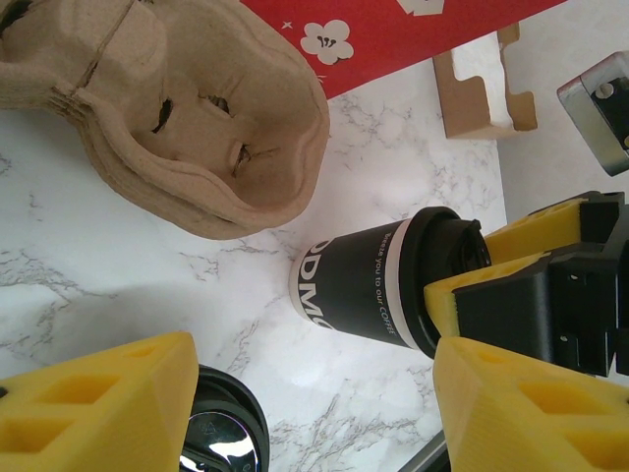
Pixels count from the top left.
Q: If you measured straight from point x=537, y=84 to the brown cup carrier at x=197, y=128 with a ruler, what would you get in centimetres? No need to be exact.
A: 64 cm
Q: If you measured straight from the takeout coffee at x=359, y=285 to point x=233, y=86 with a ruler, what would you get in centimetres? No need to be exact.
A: 13 cm
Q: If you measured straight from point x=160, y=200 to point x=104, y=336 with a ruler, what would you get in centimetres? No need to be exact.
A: 9 cm
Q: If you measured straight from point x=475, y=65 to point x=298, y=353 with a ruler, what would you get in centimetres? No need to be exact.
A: 46 cm
